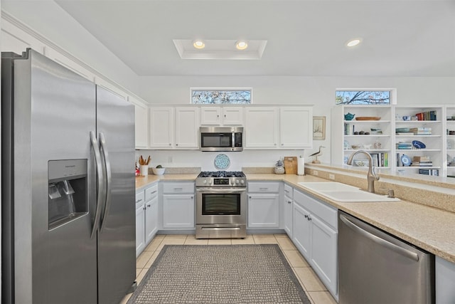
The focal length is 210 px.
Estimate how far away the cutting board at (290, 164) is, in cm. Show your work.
Endpoints: (290, 156), (290, 174)
Physical size: about 32.3 cm
Apparent size = 174 - 156 = 18 px
Distance = focal length * physical size / apparent size = 210 * 32.3 / 18 = 376.8 cm
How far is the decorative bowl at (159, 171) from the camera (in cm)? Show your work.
Endpoints: (152, 171), (164, 171)
Physical size: about 21.8 cm
Apparent size = 164 - 152 = 12 px
Distance = focal length * physical size / apparent size = 210 * 21.8 / 12 = 381.5 cm
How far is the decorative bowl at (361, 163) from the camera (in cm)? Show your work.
Endpoints: (353, 163), (368, 163)
Physical size: about 27.5 cm
Apparent size = 368 - 353 = 15 px
Distance = focal length * physical size / apparent size = 210 * 27.5 / 15 = 385.0 cm
